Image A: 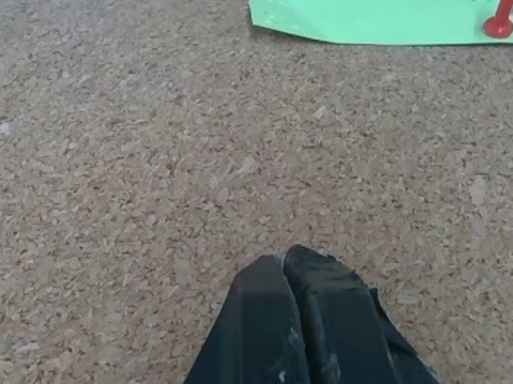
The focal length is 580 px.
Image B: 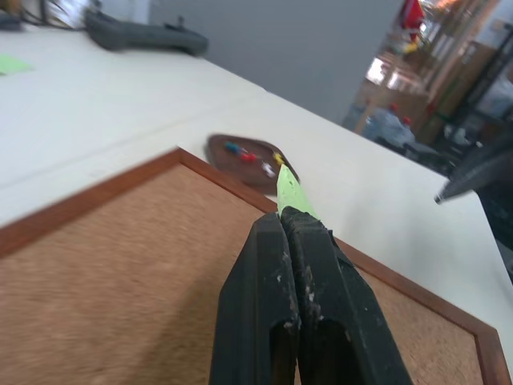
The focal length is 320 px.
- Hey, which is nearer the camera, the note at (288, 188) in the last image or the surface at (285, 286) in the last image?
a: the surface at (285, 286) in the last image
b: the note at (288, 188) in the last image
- a: the surface at (285, 286) in the last image
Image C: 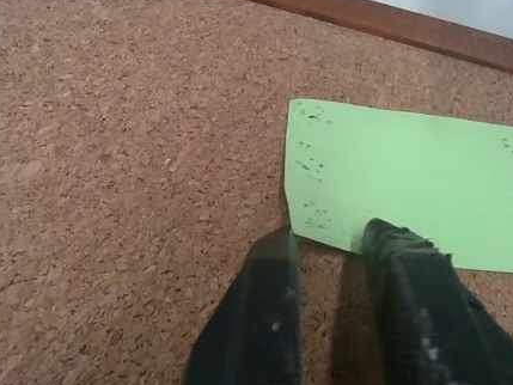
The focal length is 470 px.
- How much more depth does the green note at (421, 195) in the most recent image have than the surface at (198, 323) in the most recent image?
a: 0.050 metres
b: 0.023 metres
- b: 0.023 metres
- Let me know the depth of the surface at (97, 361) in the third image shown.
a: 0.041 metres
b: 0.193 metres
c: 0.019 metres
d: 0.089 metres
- d: 0.089 metres
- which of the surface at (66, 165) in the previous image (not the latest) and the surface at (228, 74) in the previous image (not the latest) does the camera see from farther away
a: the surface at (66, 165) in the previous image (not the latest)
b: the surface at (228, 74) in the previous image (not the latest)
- b: the surface at (228, 74) in the previous image (not the latest)
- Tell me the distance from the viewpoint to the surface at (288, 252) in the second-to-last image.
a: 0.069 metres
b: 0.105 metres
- a: 0.069 metres
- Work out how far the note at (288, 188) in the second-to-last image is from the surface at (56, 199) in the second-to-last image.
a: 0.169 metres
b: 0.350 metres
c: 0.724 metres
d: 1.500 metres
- a: 0.169 metres
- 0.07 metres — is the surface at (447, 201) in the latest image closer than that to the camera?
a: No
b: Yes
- a: No
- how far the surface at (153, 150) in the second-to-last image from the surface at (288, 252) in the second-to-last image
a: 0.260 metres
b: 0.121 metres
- a: 0.260 metres
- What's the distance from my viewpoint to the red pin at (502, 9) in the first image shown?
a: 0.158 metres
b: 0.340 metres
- a: 0.158 metres
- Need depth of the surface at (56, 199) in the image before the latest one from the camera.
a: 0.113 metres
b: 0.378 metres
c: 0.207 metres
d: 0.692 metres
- c: 0.207 metres
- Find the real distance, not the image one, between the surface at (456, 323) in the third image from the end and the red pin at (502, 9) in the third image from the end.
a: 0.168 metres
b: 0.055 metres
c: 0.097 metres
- c: 0.097 metres
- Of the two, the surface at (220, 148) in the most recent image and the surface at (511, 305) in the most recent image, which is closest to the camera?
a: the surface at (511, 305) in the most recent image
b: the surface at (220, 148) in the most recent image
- a: the surface at (511, 305) in the most recent image
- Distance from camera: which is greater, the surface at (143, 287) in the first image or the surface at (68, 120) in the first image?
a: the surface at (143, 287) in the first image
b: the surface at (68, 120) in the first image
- b: the surface at (68, 120) in the first image
